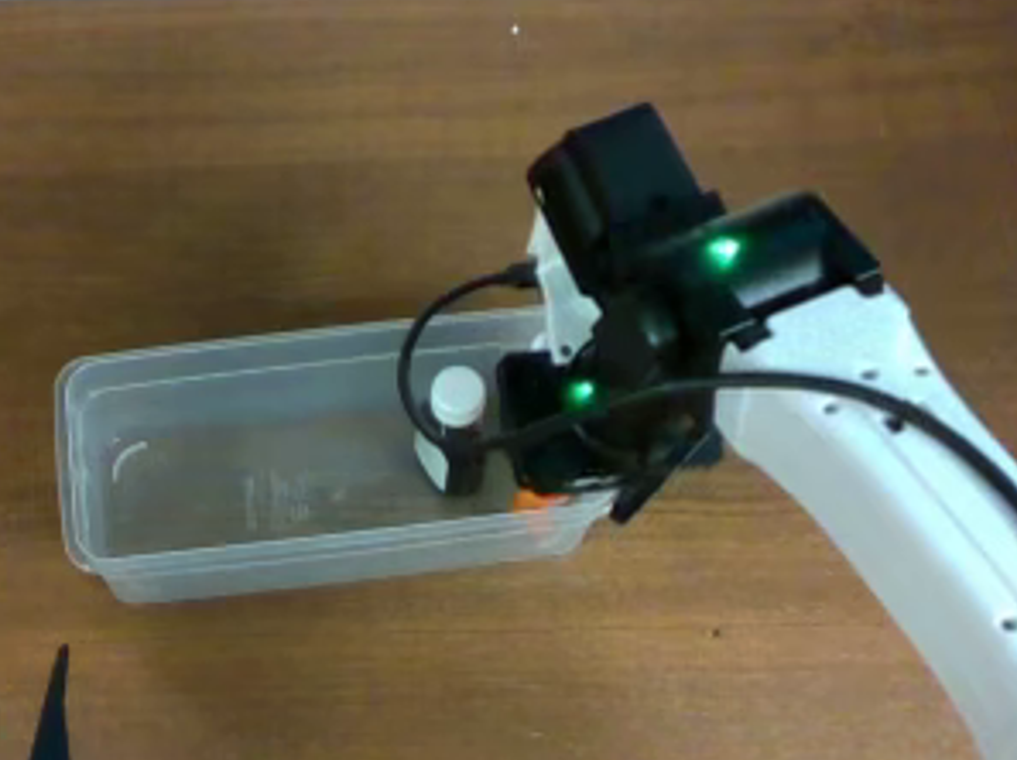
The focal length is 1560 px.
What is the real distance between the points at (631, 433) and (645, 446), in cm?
1.7
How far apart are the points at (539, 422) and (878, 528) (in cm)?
23.9
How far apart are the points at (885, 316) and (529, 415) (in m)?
0.22
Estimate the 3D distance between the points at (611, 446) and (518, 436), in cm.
4.4
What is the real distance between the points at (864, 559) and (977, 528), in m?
0.05
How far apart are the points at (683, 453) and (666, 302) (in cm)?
18.4
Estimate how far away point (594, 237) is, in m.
0.65
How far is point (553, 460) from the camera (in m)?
0.73
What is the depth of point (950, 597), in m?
0.48
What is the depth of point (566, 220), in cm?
66.3
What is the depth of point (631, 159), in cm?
63.6
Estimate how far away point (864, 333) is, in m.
0.54
